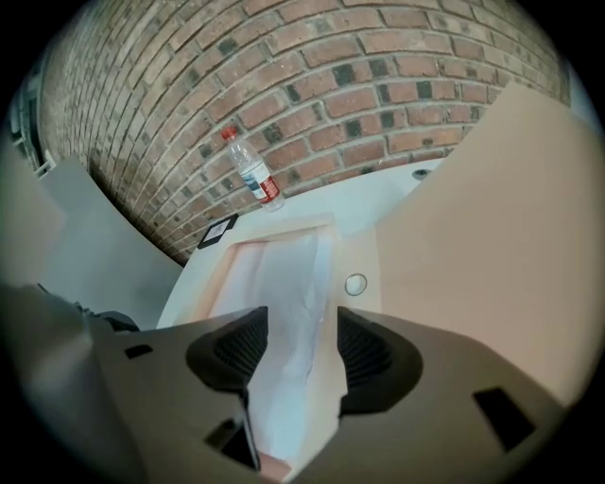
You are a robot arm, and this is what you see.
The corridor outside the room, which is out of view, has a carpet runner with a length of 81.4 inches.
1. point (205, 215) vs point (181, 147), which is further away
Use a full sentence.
Between point (205, 215) and point (181, 147), the greater distance from the camera belongs to point (205, 215).
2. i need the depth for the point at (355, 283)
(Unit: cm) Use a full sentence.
The distance between the camera and the point at (355, 283) comes out to 16.6 centimeters.
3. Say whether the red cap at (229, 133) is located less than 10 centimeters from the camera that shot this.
No.
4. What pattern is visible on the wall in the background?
Rows of bricks with mortar lines
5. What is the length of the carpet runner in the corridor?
81.4 inches
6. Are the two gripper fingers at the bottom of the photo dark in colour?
Yes, they are.
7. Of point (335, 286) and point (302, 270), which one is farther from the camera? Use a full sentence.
Of the two, point (302, 270) and point (335, 286), the farther is point (302, 270).
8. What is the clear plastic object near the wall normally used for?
Holding a drink
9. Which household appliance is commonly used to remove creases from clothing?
An iron
